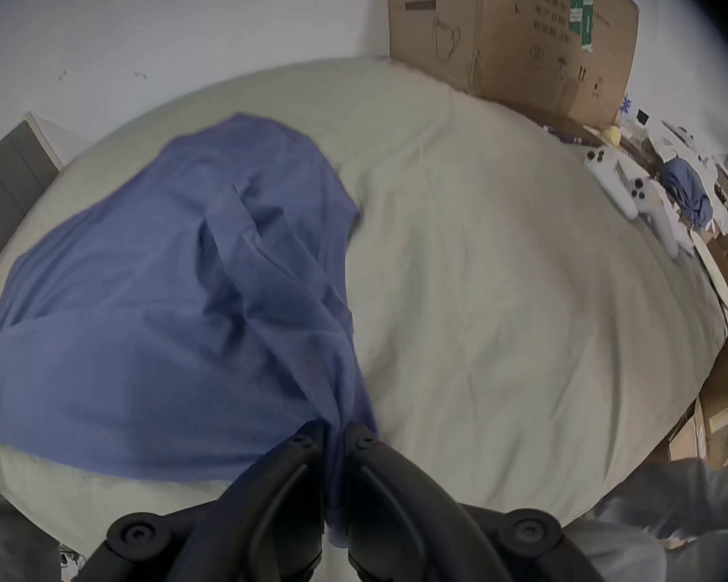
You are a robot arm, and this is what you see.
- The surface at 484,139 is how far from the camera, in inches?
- Approximately 11.4 inches.
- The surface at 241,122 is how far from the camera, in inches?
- Approximately 12.1 inches.
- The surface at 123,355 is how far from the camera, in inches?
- Approximately 5.3 inches.
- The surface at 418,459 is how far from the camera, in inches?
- Approximately 4.3 inches.
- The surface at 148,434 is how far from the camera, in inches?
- Approximately 4.4 inches.
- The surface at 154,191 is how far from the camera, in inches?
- Approximately 9.2 inches.
